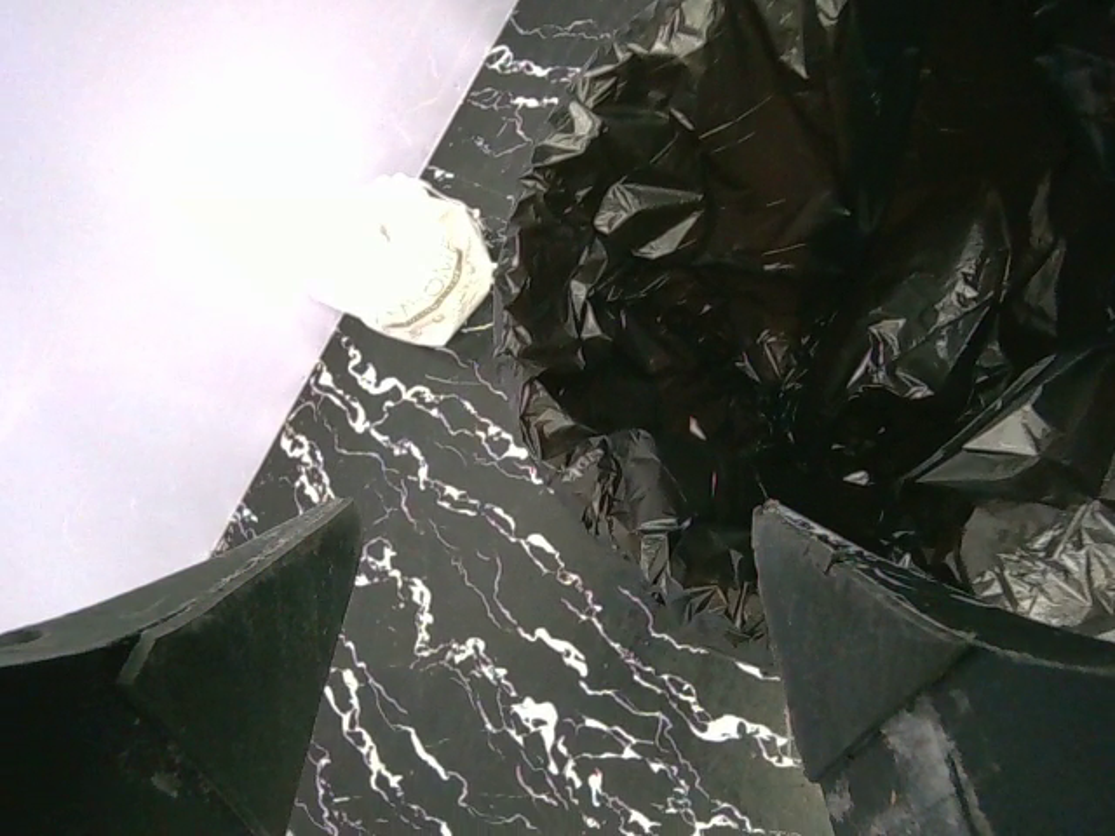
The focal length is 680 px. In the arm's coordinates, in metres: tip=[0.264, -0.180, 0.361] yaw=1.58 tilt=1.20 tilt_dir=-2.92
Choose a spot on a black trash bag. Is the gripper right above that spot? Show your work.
Black trash bag: at (807, 277)
Where the gripper would land: (663, 545)
Gap right in the picture ≈ 0.032 m
Gap up in the picture ≈ 0.158 m
Picture right, in the arm's axes = (cos(yaw), sin(yaw)) = (cos(1.58), sin(1.58)) = (-0.009, 1.000)
Picture up, in the arm's axes = (-sin(yaw), cos(yaw)) = (-1.000, -0.009)
Move = gap right × picture right + gap up × picture up = 0.032 × (-0.009, 1.000) + 0.158 × (-1.000, -0.009) = (-0.158, 0.031) m
Goal = tip + move = (0.264, -0.180) + (-0.158, 0.031) = (0.106, -0.149) m
Distance to move = √((-0.158)² + 0.031²) = 0.161 m
Lined up (within 0.02 m)? 0.161 ≥ 0.02, so no
